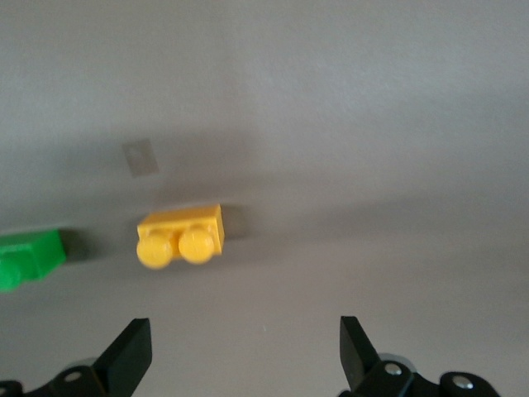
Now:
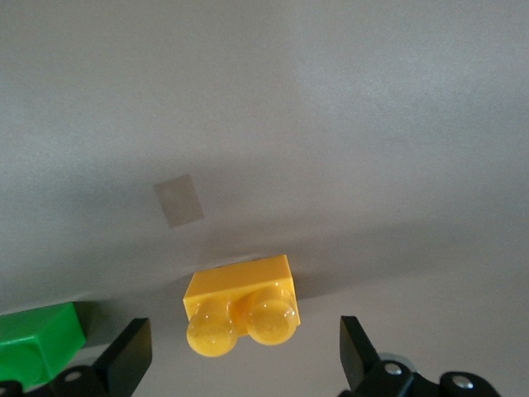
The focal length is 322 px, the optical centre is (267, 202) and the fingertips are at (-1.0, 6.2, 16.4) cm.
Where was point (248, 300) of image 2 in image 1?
[183, 231]
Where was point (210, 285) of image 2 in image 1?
[158, 219]
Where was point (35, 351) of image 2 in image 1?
[29, 256]
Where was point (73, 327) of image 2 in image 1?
[57, 246]
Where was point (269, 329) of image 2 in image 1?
[194, 251]
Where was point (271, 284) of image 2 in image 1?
[202, 222]
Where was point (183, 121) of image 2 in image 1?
[146, 99]
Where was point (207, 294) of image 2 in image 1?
[154, 225]
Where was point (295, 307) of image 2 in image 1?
[216, 239]
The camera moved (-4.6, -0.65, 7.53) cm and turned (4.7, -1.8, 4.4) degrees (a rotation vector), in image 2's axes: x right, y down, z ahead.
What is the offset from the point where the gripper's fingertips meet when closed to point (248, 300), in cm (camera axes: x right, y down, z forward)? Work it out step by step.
Match in image 1: (183, 231)
Lens distortion: small
With the camera's turn undone = (183, 231) rotated by (-4.7, 1.8, -4.4) degrees = (196, 264)
Parallax in x = 196 - 248 = -52 px
Pixels from centre = 196 - 267 = -71 px
Depth = (focal length · move right - pixels from centre · move ahead) / parallax = (322 · (-4.6) - (-71) · 7.53) / (-52) = (-1481.2 - (-534.63)) / (-52) = -946.57 / (-52) = 18.2 cm
Right of the camera = (x - centre x) · depth / focal length = (248 - 267) · 18.2 / 322 = -1.1 cm
Down from the camera = (y - centre y) · depth / focal length = (300 - 202) · 18.2 / 322 = 5.5 cm
Offset = (right, down, depth) - fingertips = (-1.1, 5.5, 18.2) - (-1.0, 6.2, 16.4) = (-0.1, -0.7, 1.8) cm
Between the fingers? no
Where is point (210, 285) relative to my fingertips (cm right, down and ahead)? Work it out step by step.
Match in image 1: (158, 219)
Lens distortion: small
With the camera's turn undone = (158, 219) rotated by (-4.7, 1.8, -4.4) degrees = (171, 253)
Parallax in x = 171 - 210 = -39 px
Pixels from centre = 171 - 267 = -96 px
Depth = (focal length · move right - pixels from centre · move ahead) / parallax = (322 · (-4.6) - (-96) · 7.53) / (-39) = (-1481.2 - (-722.88)) / (-39) = -758.32 / (-39) = 19.4 cm
Right of the camera = (x - centre x) · depth / focal length = (210 - 267) · 19.4 / 322 = -3.4 cm
Down from the camera = (y - centre y) · depth / focal length = (285 - 202) · 19.4 / 322 = 5.0 cm
Offset = (right, down, depth) - fingertips = (-3.4, 5.0, 19.4) - (-1.0, 6.2, 16.4) = (-2.4, -1.2, 3.0) cm
Between the fingers? no
